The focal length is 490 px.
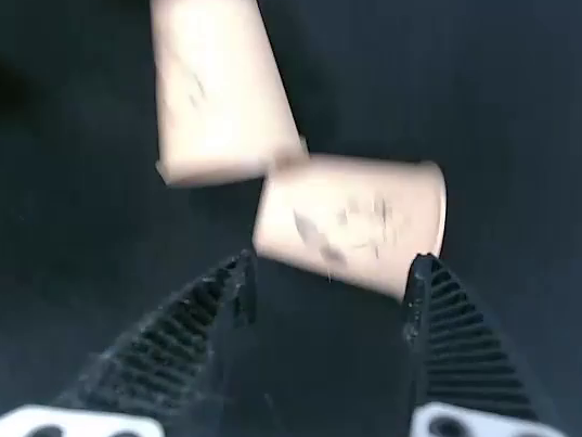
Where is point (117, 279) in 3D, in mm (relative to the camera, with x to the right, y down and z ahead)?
(-97, 34, 275)

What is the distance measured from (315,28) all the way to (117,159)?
13.4 centimetres

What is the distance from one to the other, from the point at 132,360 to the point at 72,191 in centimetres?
19.5

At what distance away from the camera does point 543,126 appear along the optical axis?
1.059 feet

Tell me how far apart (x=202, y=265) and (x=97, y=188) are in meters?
0.07

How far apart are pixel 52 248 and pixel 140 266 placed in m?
0.05

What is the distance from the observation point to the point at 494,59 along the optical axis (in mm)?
308

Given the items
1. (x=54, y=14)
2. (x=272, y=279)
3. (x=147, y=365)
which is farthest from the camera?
(x=272, y=279)

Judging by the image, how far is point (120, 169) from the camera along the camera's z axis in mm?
268

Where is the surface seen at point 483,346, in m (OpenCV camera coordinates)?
(0.038, 0.025, 0.099)

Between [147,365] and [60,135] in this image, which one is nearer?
[147,365]

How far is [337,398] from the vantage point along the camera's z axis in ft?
1.04

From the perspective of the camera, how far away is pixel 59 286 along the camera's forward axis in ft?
0.88

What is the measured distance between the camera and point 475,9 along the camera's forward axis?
0.985 ft

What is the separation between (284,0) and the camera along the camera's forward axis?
0.27 m

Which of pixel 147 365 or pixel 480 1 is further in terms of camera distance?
pixel 480 1

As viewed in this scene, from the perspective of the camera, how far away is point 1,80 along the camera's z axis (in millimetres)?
248

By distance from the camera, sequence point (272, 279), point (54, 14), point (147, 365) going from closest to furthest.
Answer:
1. point (147, 365)
2. point (54, 14)
3. point (272, 279)

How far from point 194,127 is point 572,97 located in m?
0.26

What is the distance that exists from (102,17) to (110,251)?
0.12 meters

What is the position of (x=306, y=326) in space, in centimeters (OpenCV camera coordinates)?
(0.9, 6.7, 30.6)

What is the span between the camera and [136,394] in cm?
8.8
